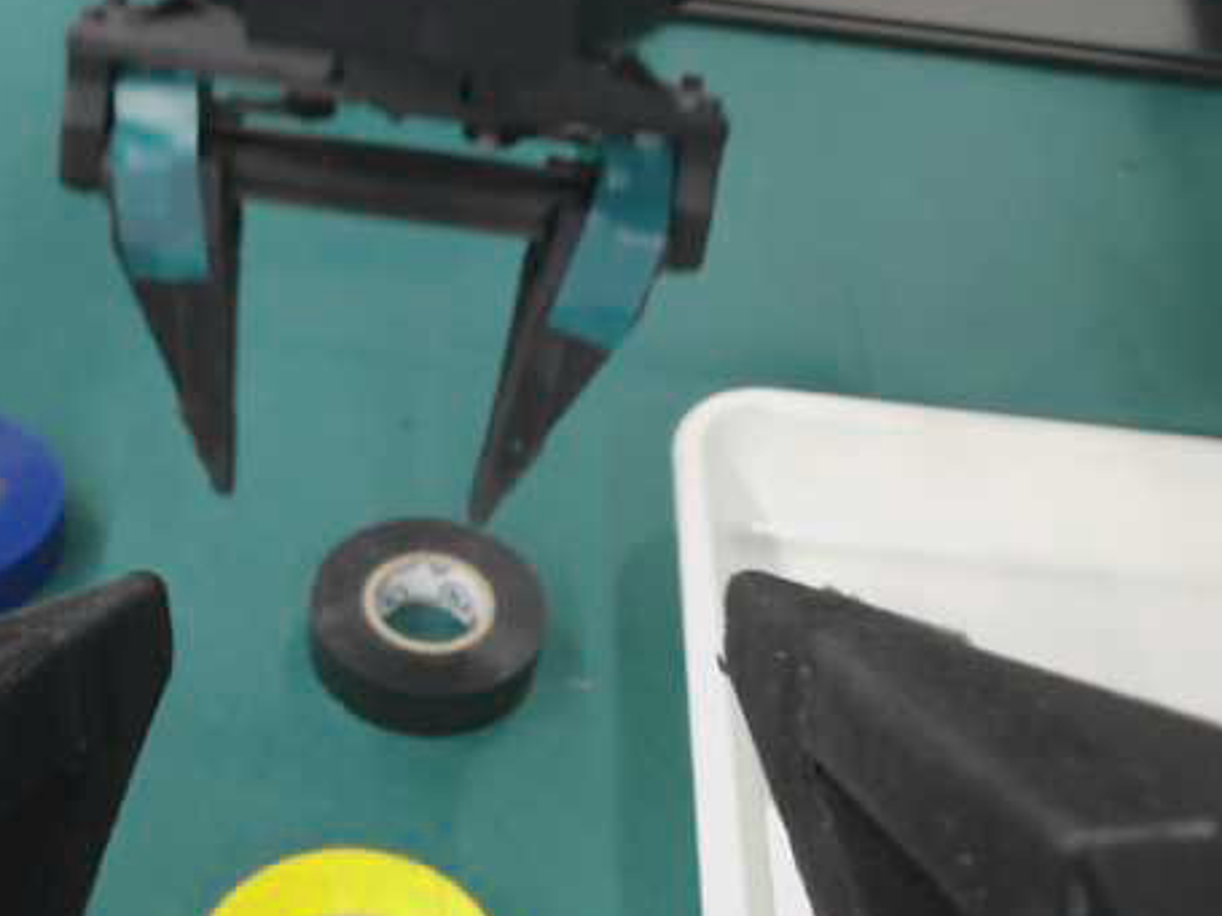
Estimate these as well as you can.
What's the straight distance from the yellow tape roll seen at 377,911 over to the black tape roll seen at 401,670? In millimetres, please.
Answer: Roughly 73 mm.
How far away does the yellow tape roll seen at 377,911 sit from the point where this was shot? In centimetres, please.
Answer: Roughly 40.3 cm.
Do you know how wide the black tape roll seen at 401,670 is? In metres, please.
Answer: Roughly 0.062 m.
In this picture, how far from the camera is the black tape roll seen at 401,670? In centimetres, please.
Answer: Roughly 45.4 cm.
